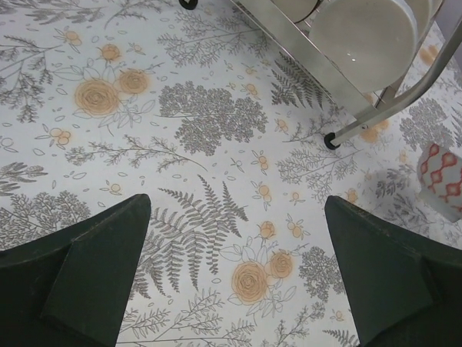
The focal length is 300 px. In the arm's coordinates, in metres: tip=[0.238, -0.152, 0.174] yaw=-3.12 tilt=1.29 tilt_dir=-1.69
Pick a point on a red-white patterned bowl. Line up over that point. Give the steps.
Red-white patterned bowl: pixel (455, 187)
Spot straight below the gripper: (164, 239)
Error right in the image ≈ 0.270 m
Error up in the image ≈ 0.057 m
Image right, in the arm's axes = (cos(yaw), sin(yaw)) = (cos(-3.12), sin(-3.12)) = (-1.000, -0.022)
Image up, in the arm's axes = (-sin(yaw), cos(yaw)) = (0.022, -1.000)
Move = error right × image right + error up × image up = 0.270 × (-1.000, -0.022) + 0.057 × (0.022, -1.000) = (-0.269, -0.063) m
Goal = tip + move = (0.238, -0.152) + (-0.269, -0.063) = (-0.031, -0.215) m
Distance to move = √((-0.269)² + (-0.063)²) = 0.276 m
Lined up before moving (within 0.02 m)? 0.276 ≥ 0.02, so no
